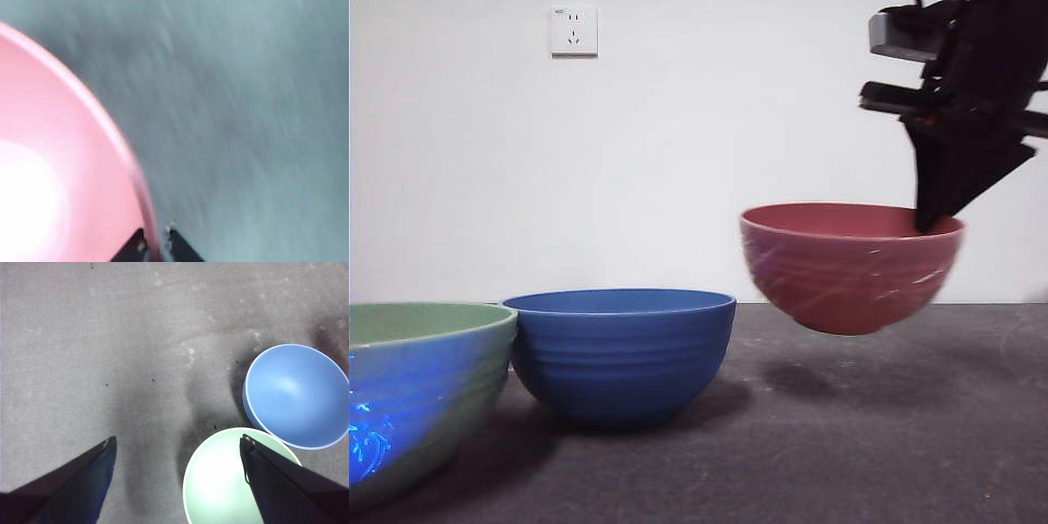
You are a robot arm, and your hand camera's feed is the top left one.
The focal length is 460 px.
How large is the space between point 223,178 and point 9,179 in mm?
118

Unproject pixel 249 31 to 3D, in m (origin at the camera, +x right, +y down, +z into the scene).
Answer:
(0.042, -0.056, 0.266)

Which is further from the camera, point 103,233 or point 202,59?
point 202,59

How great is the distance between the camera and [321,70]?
10.38 inches

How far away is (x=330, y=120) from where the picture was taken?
0.260 metres

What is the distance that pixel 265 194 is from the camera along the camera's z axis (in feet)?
0.833

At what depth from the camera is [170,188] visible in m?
0.253

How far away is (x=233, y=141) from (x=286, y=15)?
0.078 m

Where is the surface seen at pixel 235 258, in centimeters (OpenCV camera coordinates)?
(3.3, 6.9, 24.9)

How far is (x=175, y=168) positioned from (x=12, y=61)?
0.123 m

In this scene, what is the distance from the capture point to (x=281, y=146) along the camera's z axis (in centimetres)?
25.7

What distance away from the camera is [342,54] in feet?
0.870

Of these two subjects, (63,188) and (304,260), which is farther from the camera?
(304,260)

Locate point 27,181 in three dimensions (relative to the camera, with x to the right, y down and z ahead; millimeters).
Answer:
(-58, 20, 181)

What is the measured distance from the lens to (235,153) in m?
0.256

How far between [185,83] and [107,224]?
118mm

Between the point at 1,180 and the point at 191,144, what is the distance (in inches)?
4.30

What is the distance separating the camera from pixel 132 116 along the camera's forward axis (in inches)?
10.15

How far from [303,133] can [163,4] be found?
0.106 metres

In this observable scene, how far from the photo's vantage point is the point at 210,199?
25.3 centimetres

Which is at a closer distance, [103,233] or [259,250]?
[103,233]
